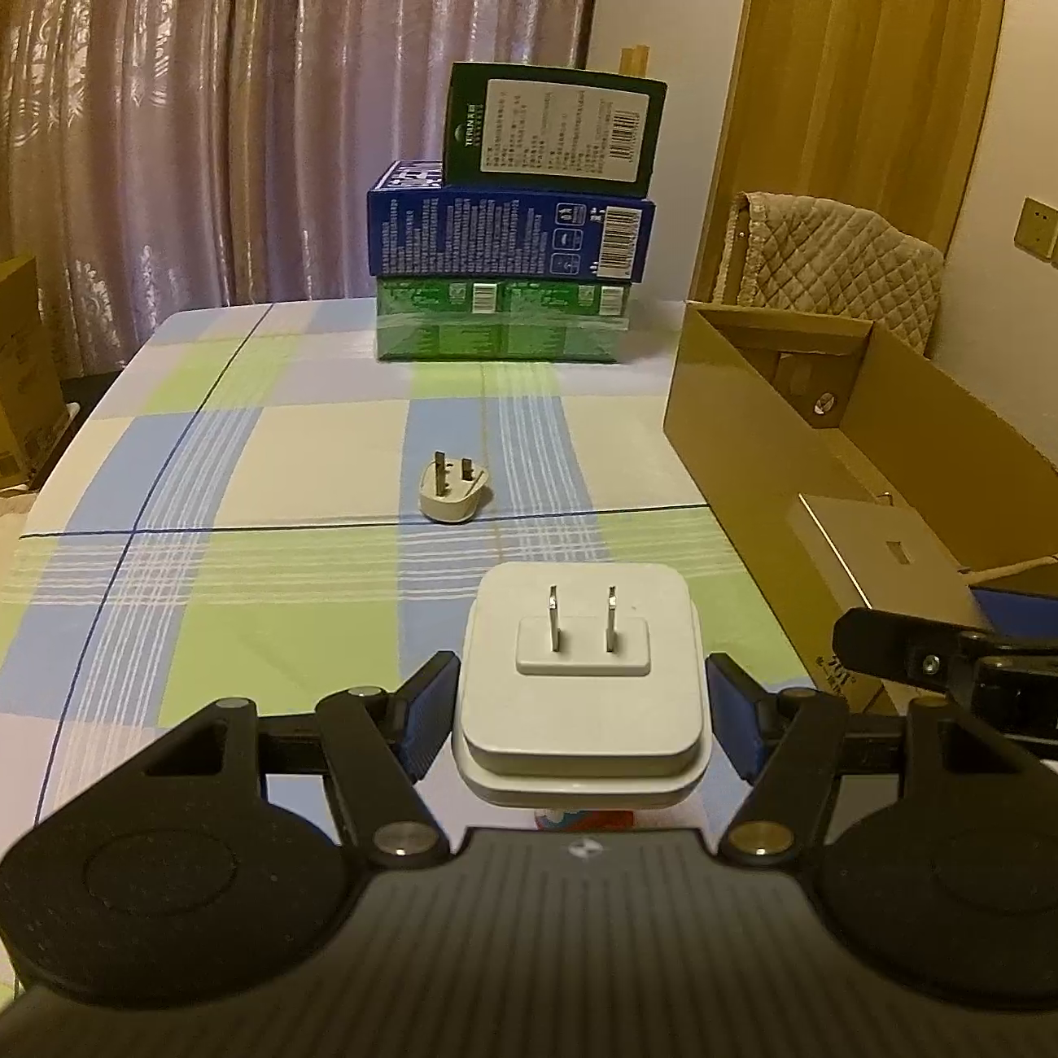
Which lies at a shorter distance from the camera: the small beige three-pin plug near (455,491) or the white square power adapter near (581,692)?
The white square power adapter

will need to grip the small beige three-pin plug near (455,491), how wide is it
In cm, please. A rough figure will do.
5cm

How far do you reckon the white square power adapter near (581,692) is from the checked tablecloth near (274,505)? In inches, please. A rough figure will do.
15in

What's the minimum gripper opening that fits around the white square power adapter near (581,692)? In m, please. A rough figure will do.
0.05m

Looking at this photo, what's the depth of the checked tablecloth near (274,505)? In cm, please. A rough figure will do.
42cm

